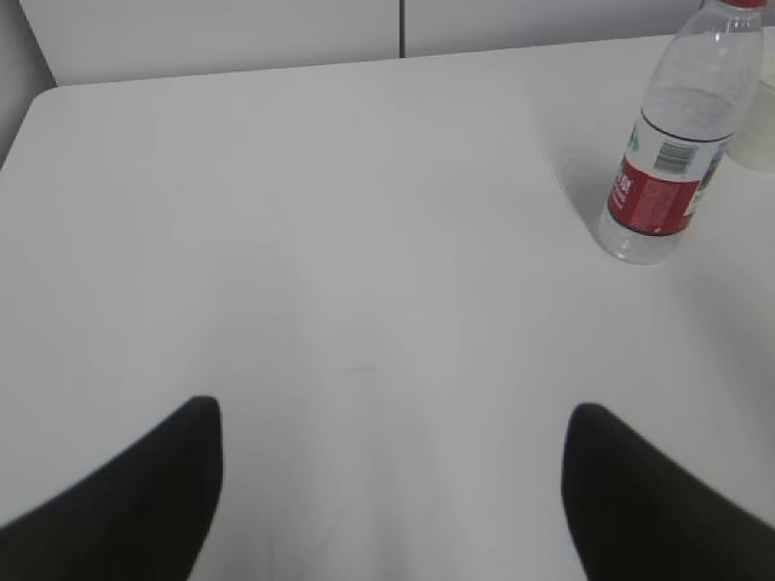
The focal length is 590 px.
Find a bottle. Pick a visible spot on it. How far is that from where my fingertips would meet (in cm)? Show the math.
Where the fingertips would meet: at (398, 426), depth ≈ 12.0 cm
Bottle: at (700, 90), depth ≈ 36.4 cm
Forward = object depth - fingertip depth = 36.4 - 12.0 = 24.4 cm
Right of the fingertips ≈ 18.7 cm
Down from the fingertips ≈ -14.1 cm
Total distance = √(forward² + right² + down²) = √(24.4² + 18.7² + (-14.1)²) = 33.8 cm
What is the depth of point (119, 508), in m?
0.079
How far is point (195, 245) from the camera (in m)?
0.490
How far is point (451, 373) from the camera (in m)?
0.404
